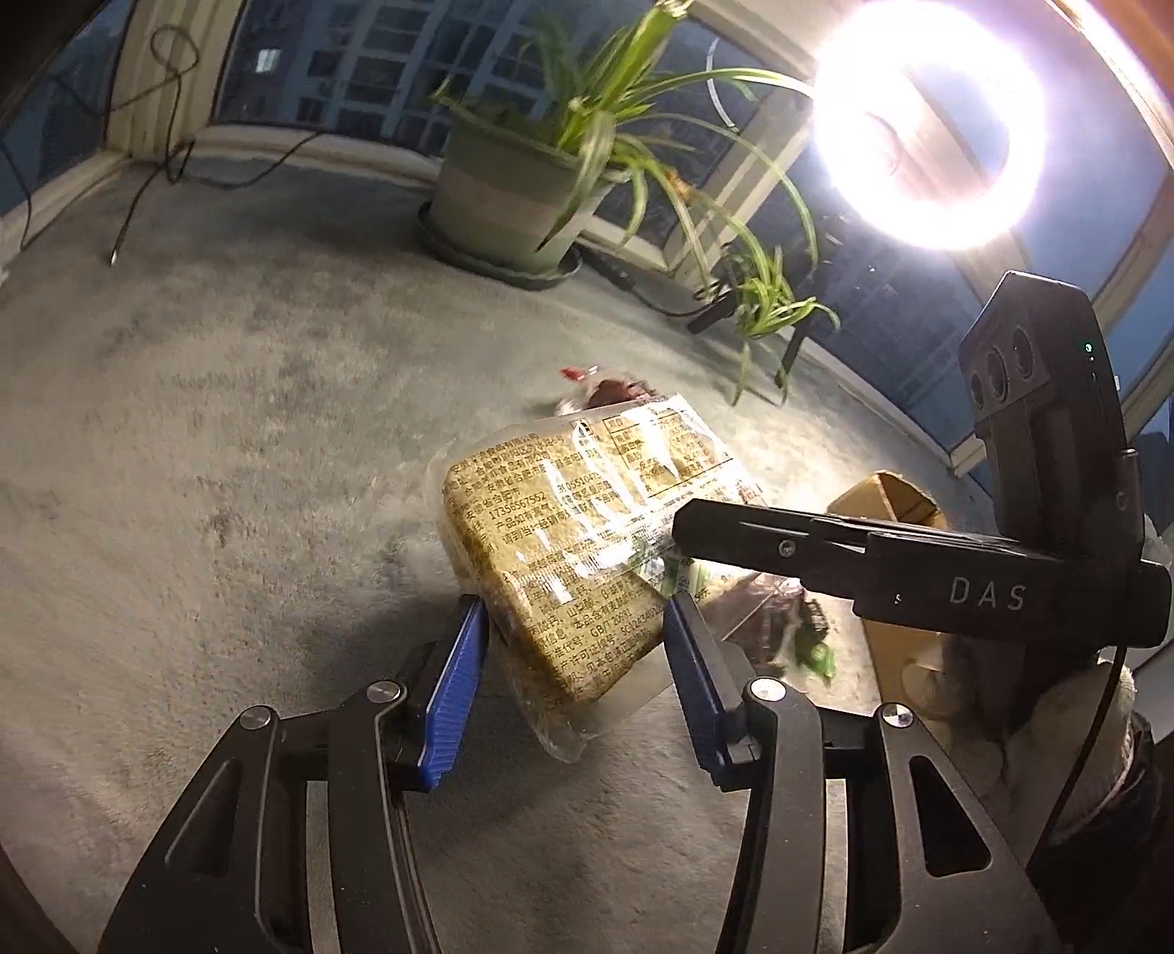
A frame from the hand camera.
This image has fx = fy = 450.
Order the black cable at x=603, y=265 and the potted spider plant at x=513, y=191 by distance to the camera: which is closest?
the potted spider plant
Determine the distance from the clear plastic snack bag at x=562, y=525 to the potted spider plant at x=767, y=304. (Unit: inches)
13.1 inches
